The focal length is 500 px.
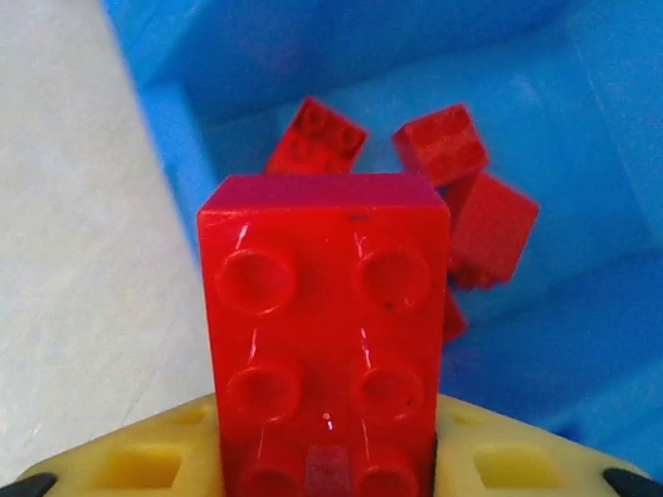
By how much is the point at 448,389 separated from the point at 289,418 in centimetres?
10.4

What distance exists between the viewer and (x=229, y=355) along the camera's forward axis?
6.9 cm

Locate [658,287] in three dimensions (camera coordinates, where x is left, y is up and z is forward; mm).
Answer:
(-128, -15, 194)

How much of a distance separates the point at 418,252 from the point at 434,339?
0.044 feet

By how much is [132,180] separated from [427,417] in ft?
0.587

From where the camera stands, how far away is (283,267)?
0.209 feet

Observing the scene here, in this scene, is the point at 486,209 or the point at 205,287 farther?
the point at 486,209

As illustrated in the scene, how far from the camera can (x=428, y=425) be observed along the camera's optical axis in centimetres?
7.3

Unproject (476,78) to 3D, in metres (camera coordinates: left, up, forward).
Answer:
(-0.073, 0.086, 0.249)

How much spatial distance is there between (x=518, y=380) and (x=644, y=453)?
0.120 ft

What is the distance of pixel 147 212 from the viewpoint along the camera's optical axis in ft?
0.691

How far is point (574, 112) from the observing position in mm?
259

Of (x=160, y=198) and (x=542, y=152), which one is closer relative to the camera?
(x=160, y=198)

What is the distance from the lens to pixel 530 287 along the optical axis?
243mm

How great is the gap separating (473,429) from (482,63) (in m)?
0.219

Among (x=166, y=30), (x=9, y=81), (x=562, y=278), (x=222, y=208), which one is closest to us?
(x=222, y=208)

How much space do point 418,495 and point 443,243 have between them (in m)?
0.039

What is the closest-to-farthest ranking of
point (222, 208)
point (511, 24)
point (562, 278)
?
point (222, 208) → point (511, 24) → point (562, 278)

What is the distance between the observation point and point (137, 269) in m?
0.207

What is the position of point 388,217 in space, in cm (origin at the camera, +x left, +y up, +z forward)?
(-0.7, 0.4, 6.4)

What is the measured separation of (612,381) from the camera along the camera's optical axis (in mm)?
130

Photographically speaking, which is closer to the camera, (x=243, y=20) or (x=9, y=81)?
(x=243, y=20)

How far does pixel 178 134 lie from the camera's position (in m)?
0.161
